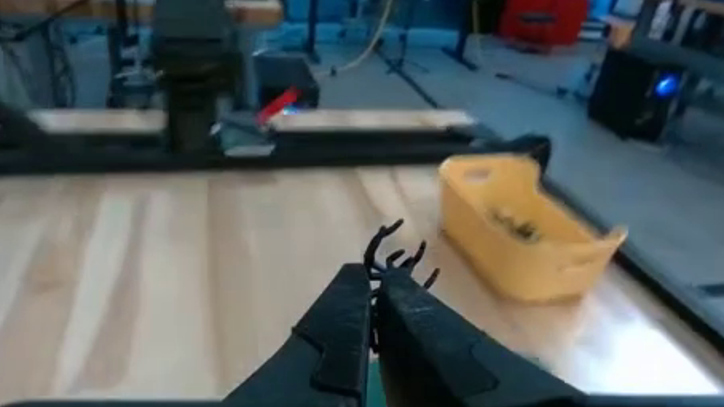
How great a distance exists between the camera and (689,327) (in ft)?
1.350

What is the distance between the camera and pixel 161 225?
45.0 cm

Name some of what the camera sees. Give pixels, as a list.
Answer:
- black spider (391,262)

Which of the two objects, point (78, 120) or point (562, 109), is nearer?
point (78, 120)

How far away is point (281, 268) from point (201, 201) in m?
0.130

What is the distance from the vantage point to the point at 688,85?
325.9cm

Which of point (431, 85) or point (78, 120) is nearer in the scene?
point (78, 120)

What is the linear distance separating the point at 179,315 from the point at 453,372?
0.327 m

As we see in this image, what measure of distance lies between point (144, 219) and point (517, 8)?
16.528 feet

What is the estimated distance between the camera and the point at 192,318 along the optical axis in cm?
35.5

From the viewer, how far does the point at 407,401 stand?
8.0 centimetres

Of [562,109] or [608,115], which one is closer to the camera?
[608,115]

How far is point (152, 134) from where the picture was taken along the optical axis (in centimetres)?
58.8

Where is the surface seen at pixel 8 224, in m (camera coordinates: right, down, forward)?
(-0.303, 0.018, 0.424)

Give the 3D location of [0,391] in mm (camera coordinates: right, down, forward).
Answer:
(-207, 108, 282)

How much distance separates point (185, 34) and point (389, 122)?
1.137ft

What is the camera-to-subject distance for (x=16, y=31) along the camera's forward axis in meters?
1.422

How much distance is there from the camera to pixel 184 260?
1.346 ft
